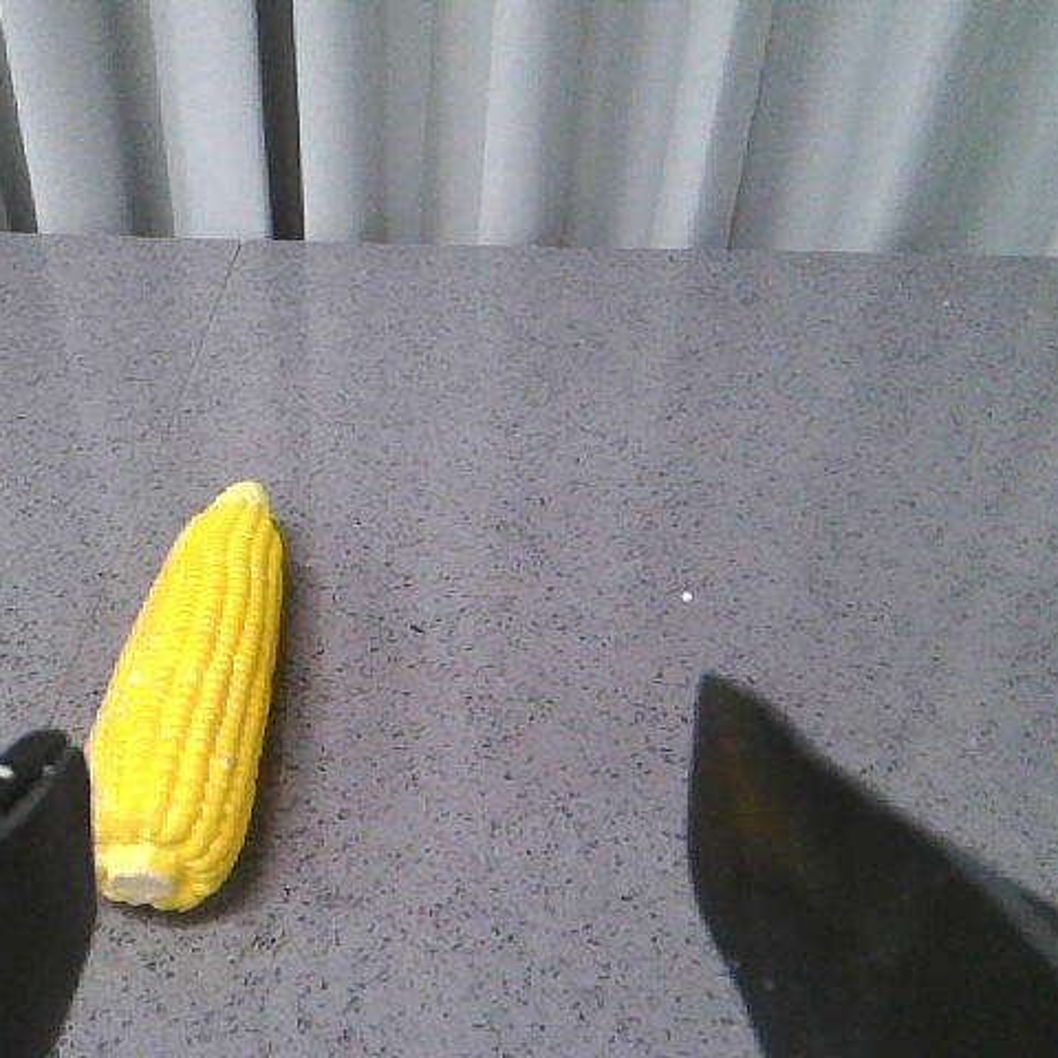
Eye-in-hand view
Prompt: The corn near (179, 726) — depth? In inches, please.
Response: 12.1

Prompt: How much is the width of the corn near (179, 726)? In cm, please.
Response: 4.8

